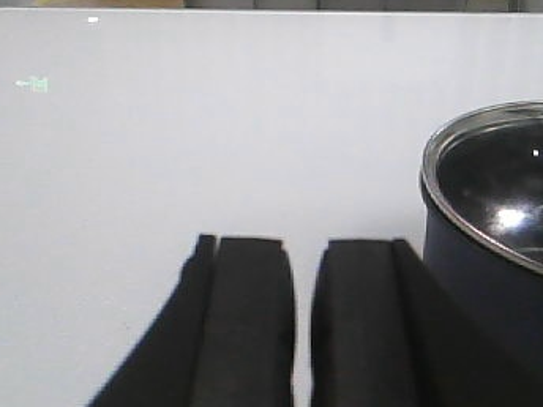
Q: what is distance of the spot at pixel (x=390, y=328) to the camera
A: 9 cm
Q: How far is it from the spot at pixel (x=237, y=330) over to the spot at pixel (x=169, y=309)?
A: 1 cm
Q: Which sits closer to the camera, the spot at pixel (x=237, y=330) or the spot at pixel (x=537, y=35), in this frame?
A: the spot at pixel (x=237, y=330)
